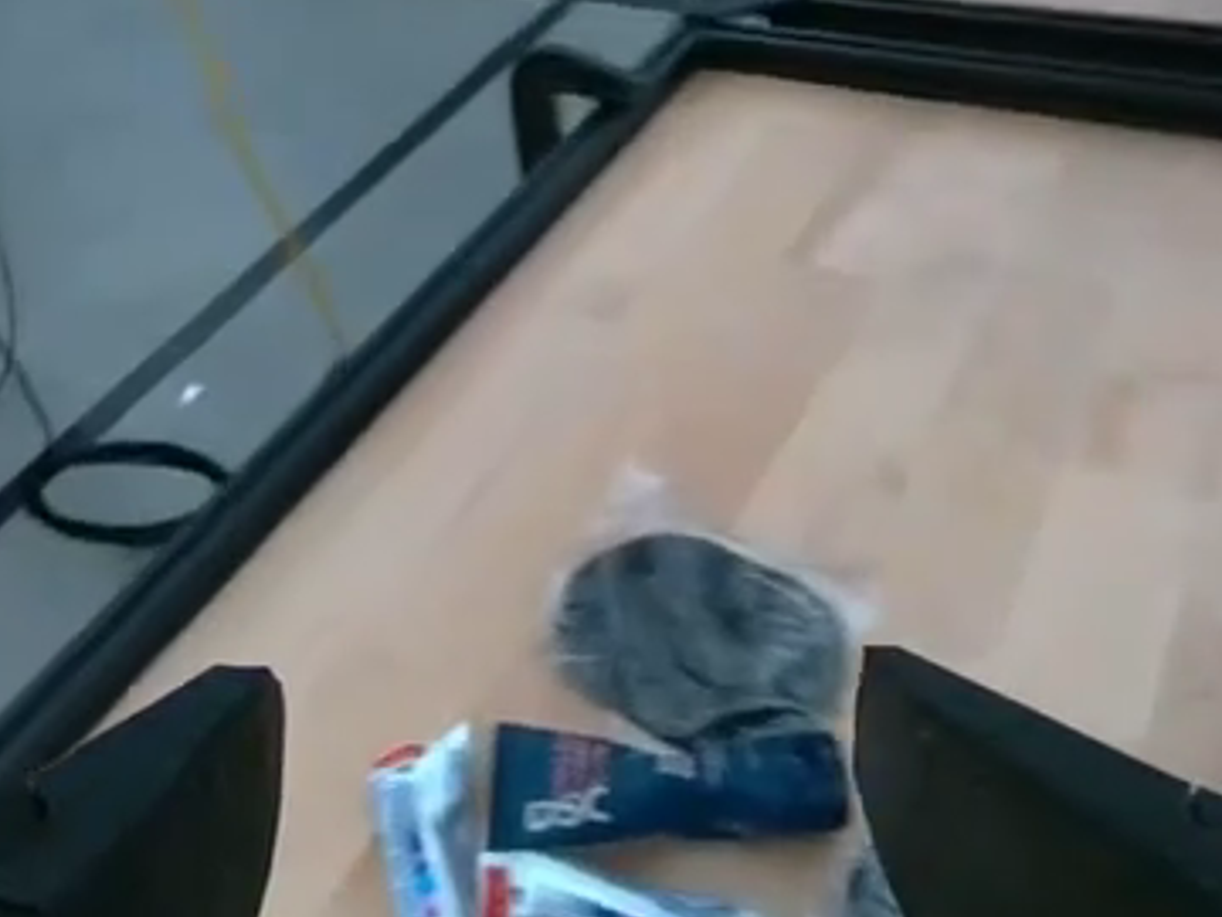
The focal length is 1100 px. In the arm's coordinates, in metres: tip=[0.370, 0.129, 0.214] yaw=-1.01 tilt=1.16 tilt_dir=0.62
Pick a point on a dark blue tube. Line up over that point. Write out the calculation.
Dark blue tube: pixel (677, 786)
Going straight down, the gripper lands: below the image
Gap right in the image ≈ 0.023 m
Gap up in the image ≈ 0.094 m
Image right, in the arm's axes = (cos(yaw), sin(yaw)) = (cos(-1.01), sin(-1.01)) = (0.532, -0.847)
Image up, in the arm's axes = (-sin(yaw), cos(yaw)) = (0.847, 0.532)
Move = gap right · image right + gap up · image up = 0.023 · (0.532, -0.847) + 0.094 · (0.847, 0.532) = (0.092, 0.031) m
Target = tip + move = (0.370, 0.129) + (0.092, 0.031) = (0.462, 0.160) m
Length of the move = √(0.092² + 0.031²) = 0.097 m
Already lined up (within 0.02 m)? 0.097 ≥ 0.02, so no
